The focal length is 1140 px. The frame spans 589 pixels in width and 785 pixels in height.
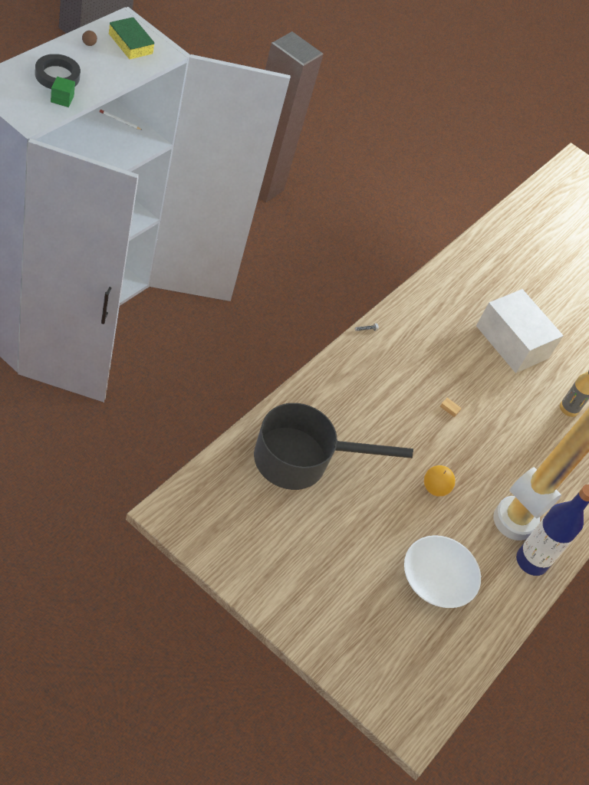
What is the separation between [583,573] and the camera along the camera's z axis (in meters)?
3.530

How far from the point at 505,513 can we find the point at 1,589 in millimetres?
1405

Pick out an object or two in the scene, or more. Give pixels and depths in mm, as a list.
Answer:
- box (519, 330): 2797 mm
- block (450, 407): 2709 mm

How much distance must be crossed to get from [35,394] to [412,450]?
1458mm

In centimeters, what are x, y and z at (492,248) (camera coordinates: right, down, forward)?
(53.9, -39.1, 309.1)

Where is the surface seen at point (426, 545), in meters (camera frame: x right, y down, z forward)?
(0.285, 0.330, 2.452)

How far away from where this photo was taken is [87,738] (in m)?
2.897

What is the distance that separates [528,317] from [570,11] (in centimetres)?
313.3

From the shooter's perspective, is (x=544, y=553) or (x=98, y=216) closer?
(x=544, y=553)

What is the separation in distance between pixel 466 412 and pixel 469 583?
47.5 centimetres

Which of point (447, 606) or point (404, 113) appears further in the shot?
point (404, 113)

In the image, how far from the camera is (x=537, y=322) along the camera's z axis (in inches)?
111.36

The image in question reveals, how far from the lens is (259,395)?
12.014 feet

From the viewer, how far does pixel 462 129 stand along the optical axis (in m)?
4.701

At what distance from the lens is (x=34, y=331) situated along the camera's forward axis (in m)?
3.320

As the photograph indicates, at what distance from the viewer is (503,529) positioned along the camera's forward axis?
2.529 m

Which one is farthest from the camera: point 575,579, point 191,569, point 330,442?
point 575,579

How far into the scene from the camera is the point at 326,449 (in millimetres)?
2545
